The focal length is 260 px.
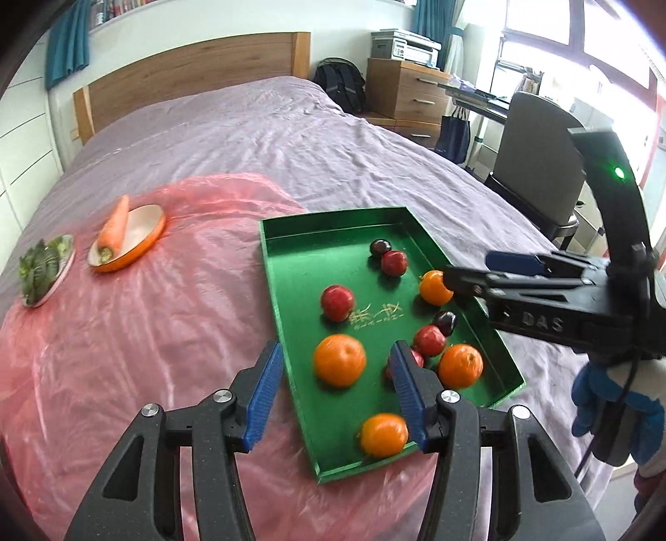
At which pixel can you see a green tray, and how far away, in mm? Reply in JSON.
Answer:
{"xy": [300, 266], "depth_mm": 312}

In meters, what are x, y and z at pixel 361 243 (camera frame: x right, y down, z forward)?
(0.038, -0.052, 0.349)

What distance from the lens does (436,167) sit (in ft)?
1.788

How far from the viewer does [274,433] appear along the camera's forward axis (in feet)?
0.591

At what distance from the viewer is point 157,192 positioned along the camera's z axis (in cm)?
39.6

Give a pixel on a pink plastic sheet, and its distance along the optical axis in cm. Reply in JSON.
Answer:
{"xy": [125, 333], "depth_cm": 22.1}

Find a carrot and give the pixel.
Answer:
(115,227)

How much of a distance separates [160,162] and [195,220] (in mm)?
410

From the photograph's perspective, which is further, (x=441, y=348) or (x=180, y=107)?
(x=180, y=107)

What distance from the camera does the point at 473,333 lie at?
0.862ft

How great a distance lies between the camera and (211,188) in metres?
0.379

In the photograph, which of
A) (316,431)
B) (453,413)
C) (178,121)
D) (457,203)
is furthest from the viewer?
(178,121)

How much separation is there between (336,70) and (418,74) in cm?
52.1

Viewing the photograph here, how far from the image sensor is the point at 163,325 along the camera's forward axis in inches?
9.10

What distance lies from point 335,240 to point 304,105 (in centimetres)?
94.4

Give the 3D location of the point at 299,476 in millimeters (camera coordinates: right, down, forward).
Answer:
(-27, 154, 157)

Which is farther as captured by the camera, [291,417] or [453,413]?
[291,417]

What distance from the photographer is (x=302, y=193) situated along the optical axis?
1.430 feet

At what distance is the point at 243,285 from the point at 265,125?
73.2cm

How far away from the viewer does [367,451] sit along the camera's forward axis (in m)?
0.164
